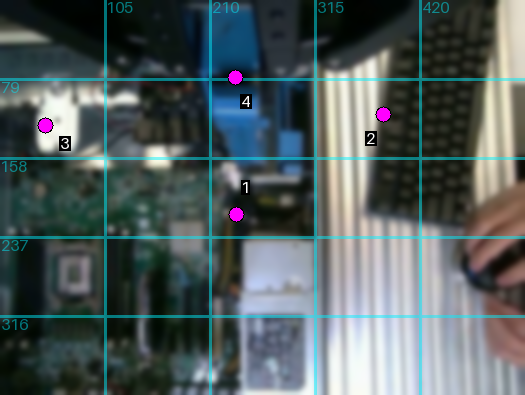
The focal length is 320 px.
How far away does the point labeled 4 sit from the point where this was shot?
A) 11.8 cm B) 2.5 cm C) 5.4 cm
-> A
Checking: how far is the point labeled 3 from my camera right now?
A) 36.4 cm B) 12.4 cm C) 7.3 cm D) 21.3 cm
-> A
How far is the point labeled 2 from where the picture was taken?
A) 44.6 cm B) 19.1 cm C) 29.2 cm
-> A
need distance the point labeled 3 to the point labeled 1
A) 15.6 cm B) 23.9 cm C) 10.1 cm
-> B
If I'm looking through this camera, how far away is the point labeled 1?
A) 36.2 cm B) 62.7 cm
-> A
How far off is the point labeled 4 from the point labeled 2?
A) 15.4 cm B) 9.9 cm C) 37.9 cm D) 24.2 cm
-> C
